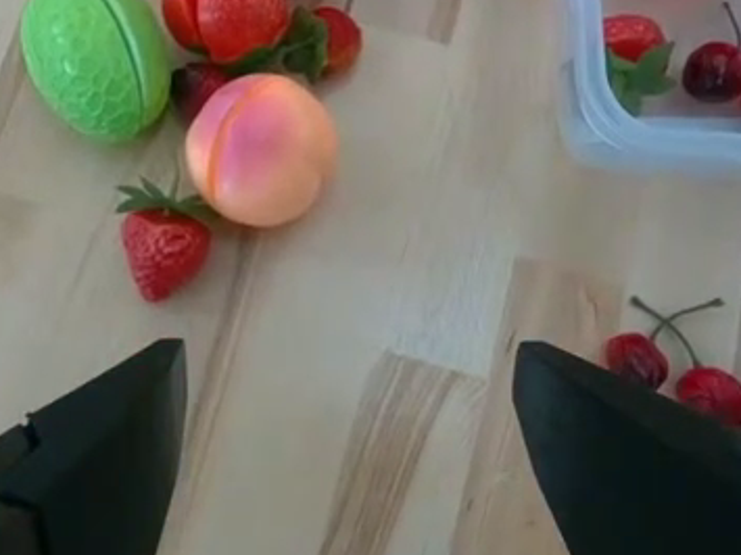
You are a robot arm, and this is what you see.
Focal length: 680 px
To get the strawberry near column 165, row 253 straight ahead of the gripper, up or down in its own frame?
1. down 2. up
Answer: 1
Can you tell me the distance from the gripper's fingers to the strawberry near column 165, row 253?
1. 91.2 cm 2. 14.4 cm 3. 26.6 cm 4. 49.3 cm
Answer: 2
